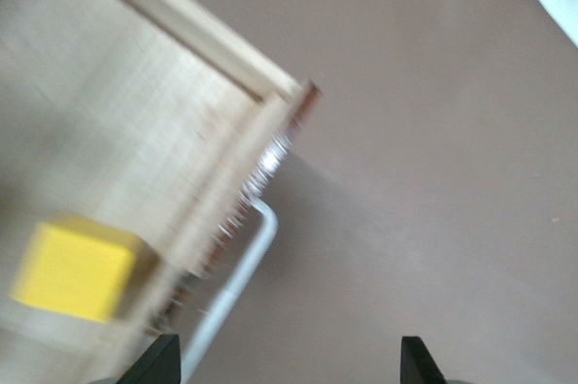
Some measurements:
fingertip plane to the yellow block at (79,262): 5.7 cm
lateral and vertical TCP move to the yellow block at (79,262): left 12.7 cm; up 2.9 cm
